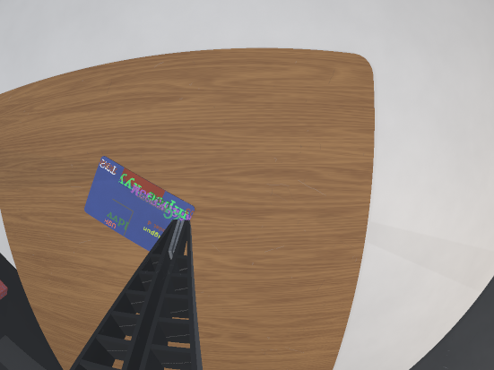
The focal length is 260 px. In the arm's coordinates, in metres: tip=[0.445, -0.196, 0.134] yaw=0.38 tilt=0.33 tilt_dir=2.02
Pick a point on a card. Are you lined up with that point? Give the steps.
Card: at (133, 204)
Spot straight below the gripper: (198, 199)
Gap right in the image ≈ -0.054 m
Gap up in the image ≈ -0.005 m
Image right, in the arm's axes = (cos(yaw), sin(yaw)) = (cos(0.38), sin(0.38)) = (0.929, 0.371)
Image up, in the arm's axes = (-sin(yaw), cos(yaw)) = (-0.371, 0.929)
Move = gap right × image right + gap up × image up = -0.054 × (0.929, 0.371) + (-0.005) × (-0.371, 0.929) = (-0.048, -0.025) m
New position = tip + move = (0.445, -0.196) + (-0.048, -0.025) = (0.397, -0.221) m
Distance to move = √((-0.048)² + (-0.025)²) = 0.054 m
Lined up (within 0.02 m)? 0.054 ≥ 0.02, so no
